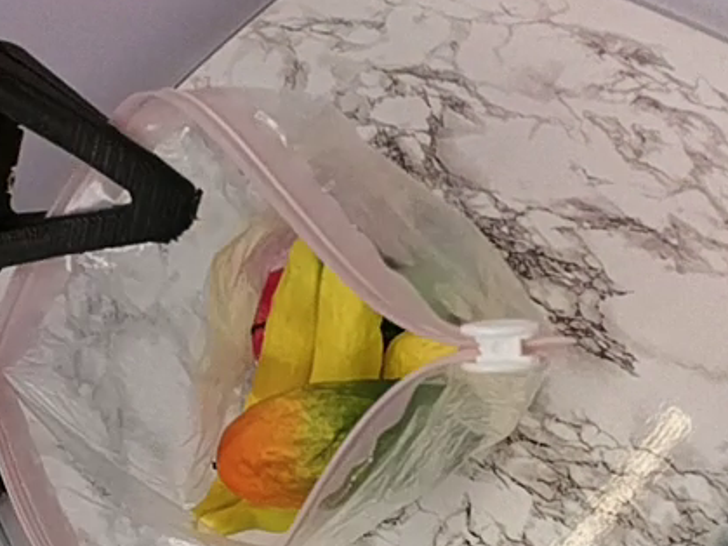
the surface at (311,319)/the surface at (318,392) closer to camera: The surface at (318,392)
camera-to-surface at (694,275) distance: 0.374 m
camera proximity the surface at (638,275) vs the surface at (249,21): The surface at (638,275)
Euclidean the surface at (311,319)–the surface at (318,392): 0.073 m
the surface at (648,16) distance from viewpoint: 0.497 m
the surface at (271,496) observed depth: 0.239 m
